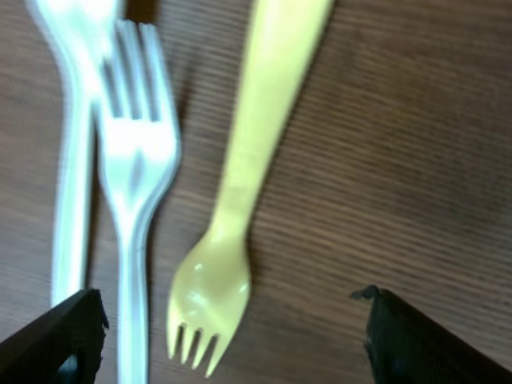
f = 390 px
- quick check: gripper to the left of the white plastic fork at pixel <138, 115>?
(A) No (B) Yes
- (A) No
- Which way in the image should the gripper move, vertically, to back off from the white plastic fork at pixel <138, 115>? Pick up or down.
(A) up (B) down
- (B) down
